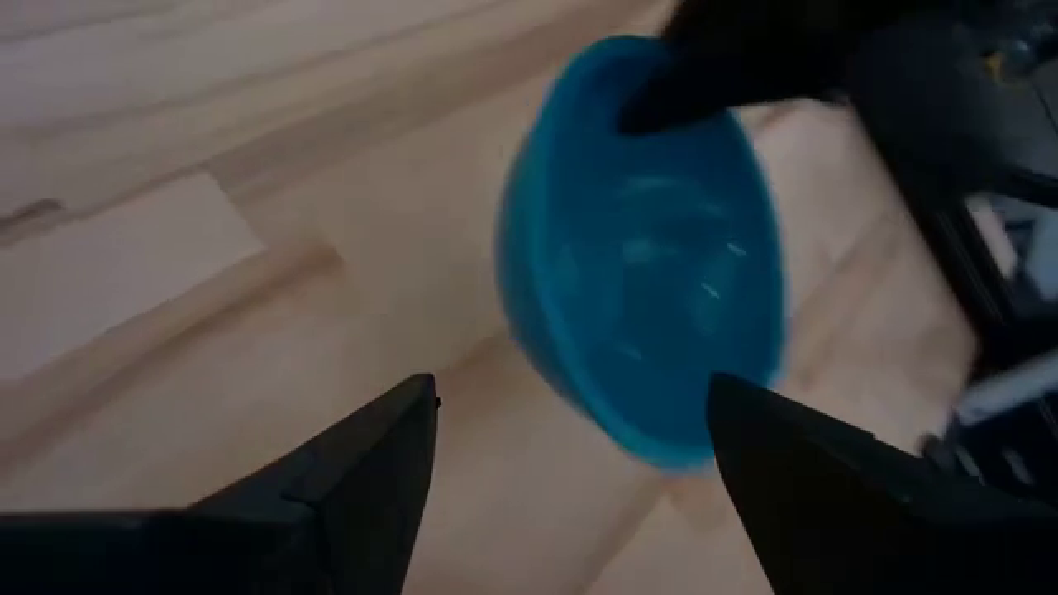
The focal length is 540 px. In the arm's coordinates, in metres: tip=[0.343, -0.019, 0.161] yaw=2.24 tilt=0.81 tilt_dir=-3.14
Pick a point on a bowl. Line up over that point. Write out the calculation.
Bowl: at (645, 248)
Spot straight below the gripper: (364, 422)
Gap right in the image ~ 0.088 m
Gap up in the image ~ 0.071 m
Image right, in the arm's axes = (cos(yaw), sin(yaw)) = (cos(2.24), sin(2.24)) = (-0.620, 0.784)
Image up, in the arm's axes = (-sin(yaw), cos(yaw)) = (-0.784, -0.620)
Move = gap right * image right + gap up * image up = 0.088 * (-0.620, 0.784) + 0.071 * (-0.784, -0.620) = (-0.110, 0.025) m
Goal = tip + move = (0.343, -0.019) + (-0.110, 0.025) = (0.233, 0.006) m
Distance to move = sqrt((-0.110)**2 + 0.025**2) = 0.113 m
Lined up to begin with (within 0.02 m)? 0.113 >= 0.02, so no
